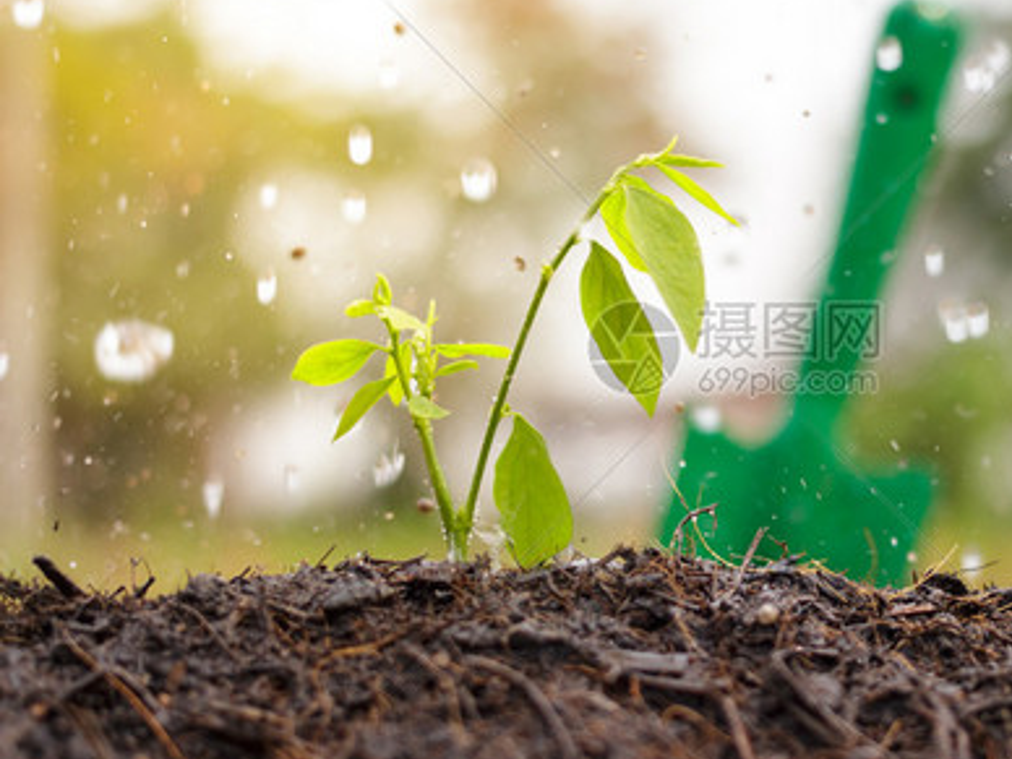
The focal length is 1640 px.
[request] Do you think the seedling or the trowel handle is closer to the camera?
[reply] the seedling
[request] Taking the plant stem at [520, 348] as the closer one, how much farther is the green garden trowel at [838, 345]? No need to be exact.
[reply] 16 cm
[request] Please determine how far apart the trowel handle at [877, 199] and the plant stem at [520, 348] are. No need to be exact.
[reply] 21 cm
